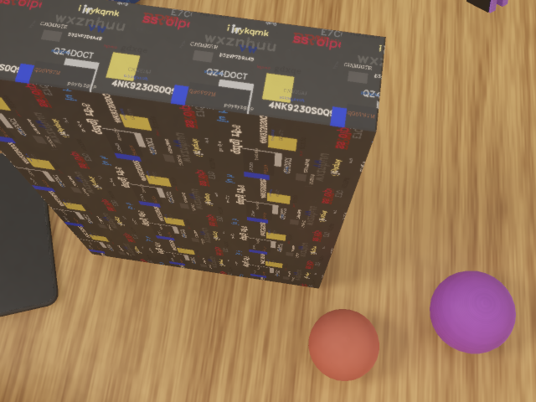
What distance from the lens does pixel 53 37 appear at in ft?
0.949

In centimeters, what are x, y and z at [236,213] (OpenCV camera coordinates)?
(-2.0, 0.8, 40.0)

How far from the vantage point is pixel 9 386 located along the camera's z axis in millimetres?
516

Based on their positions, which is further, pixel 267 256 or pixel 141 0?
pixel 141 0

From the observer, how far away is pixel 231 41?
289 mm

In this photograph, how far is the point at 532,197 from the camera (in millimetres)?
582

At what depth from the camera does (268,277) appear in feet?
1.767

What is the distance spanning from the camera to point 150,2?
65.9cm

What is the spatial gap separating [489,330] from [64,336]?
1.139 feet

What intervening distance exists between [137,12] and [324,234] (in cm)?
18.8

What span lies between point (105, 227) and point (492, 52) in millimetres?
429

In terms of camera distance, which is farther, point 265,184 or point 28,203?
point 28,203

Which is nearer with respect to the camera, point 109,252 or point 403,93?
point 109,252

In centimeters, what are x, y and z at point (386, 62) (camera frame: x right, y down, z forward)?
(12.1, -14.1, 63.5)

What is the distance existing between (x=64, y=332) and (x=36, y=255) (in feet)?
0.240

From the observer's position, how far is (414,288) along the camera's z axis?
0.549m

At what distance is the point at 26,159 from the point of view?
36.8cm
